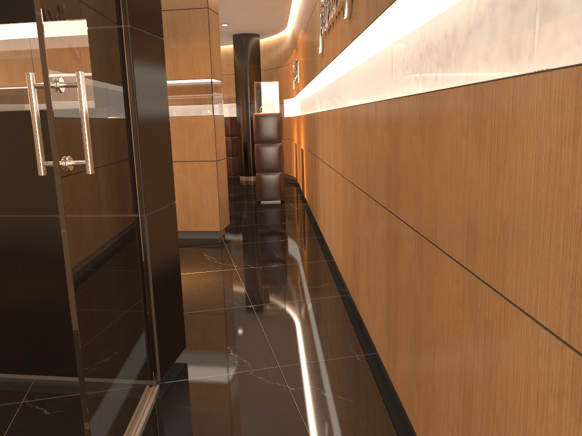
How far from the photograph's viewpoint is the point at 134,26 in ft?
7.69

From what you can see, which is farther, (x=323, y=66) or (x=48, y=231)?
(x=323, y=66)

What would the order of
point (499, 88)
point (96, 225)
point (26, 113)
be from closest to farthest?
point (499, 88)
point (96, 225)
point (26, 113)

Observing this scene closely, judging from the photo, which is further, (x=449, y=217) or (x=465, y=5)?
(x=449, y=217)

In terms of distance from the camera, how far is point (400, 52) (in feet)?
6.85

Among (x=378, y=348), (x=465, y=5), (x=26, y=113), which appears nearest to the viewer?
(x=465, y=5)

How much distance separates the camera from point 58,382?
274 centimetres

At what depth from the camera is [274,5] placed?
8.63 m

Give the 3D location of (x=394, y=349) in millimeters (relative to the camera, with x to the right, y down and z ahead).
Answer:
(485, 618, 2358)

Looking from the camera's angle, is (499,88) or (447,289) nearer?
(499,88)

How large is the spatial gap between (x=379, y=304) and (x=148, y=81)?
1.63 metres

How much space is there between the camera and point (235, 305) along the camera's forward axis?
383 centimetres

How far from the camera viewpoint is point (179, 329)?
2894mm

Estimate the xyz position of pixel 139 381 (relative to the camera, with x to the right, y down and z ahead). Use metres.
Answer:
(-0.70, 0.76, 2.34)

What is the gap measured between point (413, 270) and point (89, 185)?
4.13ft

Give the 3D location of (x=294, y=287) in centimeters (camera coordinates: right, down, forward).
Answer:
(3, 58, 419)

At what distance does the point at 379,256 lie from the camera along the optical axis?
261 centimetres

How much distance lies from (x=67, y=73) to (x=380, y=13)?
58.1 inches

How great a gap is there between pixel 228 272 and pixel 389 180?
2.64m

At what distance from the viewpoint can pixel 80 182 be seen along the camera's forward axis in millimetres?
1709

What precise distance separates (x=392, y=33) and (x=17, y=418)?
250 cm

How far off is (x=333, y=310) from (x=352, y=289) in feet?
0.70

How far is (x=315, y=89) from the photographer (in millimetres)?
5940
